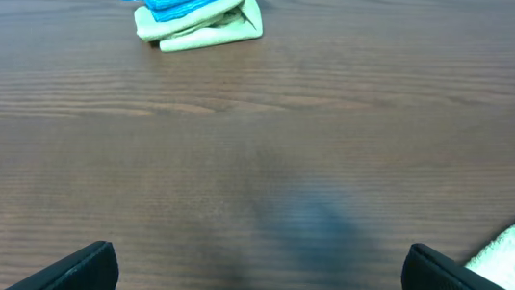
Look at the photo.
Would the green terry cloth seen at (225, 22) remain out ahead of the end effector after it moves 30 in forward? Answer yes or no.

No

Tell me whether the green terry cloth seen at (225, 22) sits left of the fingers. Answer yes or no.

Yes

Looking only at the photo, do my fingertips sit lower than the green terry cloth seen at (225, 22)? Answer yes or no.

Yes

